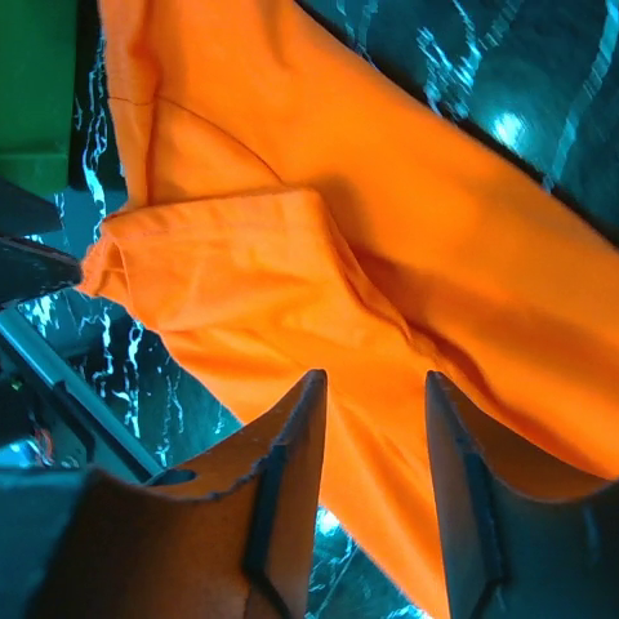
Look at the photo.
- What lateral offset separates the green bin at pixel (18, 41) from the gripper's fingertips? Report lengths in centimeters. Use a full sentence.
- Relative to the jaws, the side-to-side position of the green bin at pixel (18, 41) is 19.0 centimeters left.
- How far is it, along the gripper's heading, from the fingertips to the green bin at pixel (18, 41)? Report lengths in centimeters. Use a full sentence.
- The green bin at pixel (18, 41) lies ahead of the gripper tips, along the gripper axis, by 20.1 centimeters.
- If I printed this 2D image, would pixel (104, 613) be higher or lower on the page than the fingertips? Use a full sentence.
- In the 2D image, pixel (104, 613) appears lower than the fingertips.
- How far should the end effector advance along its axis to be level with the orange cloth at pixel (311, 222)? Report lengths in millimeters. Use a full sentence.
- Looking down the gripper's axis, the fingertips are behind the orange cloth at pixel (311, 222) by 67 millimeters.
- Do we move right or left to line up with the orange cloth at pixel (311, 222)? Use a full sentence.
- The lateral correction needed for the orange cloth at pixel (311, 222) is to the left.
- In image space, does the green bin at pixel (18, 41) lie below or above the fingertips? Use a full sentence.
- In the photo, the green bin at pixel (18, 41) is above the fingertips.
